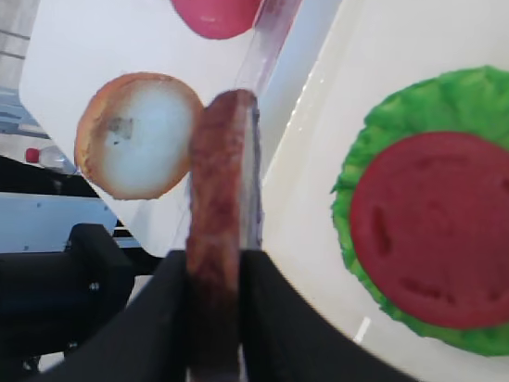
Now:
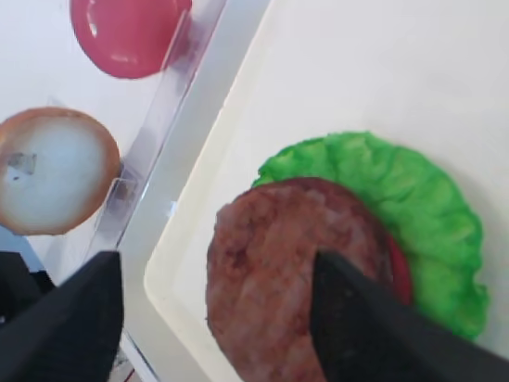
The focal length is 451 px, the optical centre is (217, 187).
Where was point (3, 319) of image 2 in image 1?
[97, 286]
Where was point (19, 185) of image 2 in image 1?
[119, 150]
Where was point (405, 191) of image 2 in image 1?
out of view
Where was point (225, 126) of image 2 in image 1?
[317, 79]
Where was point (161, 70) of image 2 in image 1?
[252, 28]
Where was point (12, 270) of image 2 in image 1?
[98, 240]
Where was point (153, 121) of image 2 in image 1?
[242, 80]
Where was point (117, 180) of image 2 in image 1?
hidden
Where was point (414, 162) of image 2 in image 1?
out of view
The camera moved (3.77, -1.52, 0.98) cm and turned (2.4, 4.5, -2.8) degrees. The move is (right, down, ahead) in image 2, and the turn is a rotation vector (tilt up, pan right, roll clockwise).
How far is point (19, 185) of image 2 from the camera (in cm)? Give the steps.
Same point in image 1: (119, 150)
Lens distortion: small
With the camera's turn undone = (119, 150) rotated by (-2.4, -4.5, 2.8) degrees = (83, 163)
Parallax in x = 83 − 19 = 64 px
Pixels from centre = 83 − 217 = -134 px
Depth = (focal length × move right − pixels from centre × move ahead) / parallax = (451 × 3.77 − (-134) × 0.98) / 64 = (1700.27 − (-131.32)) / 64 = 1831.59 / 64 = 28.6 cm
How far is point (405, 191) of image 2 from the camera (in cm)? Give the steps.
Same point in image 1: out of view, so can't triangulate
Depth by eye ≈ 18.0 cm
